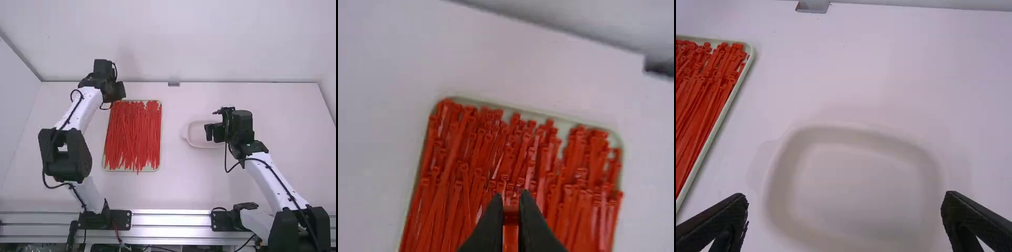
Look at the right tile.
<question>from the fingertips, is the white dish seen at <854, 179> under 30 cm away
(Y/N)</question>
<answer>Y.</answer>
